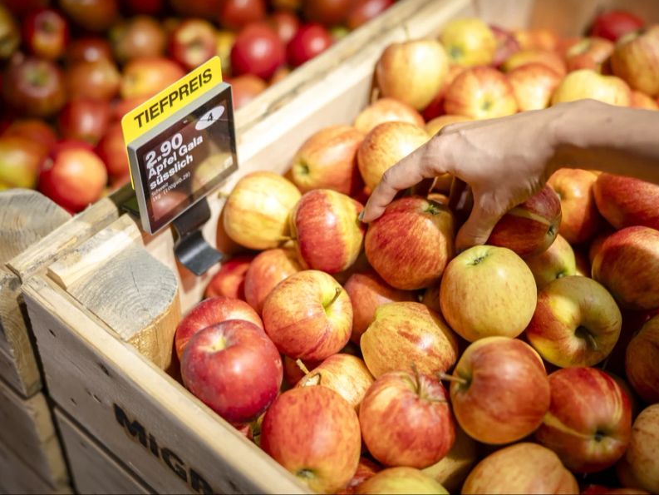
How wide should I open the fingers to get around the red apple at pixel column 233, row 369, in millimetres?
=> 69mm
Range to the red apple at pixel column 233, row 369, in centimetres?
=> 69.6cm
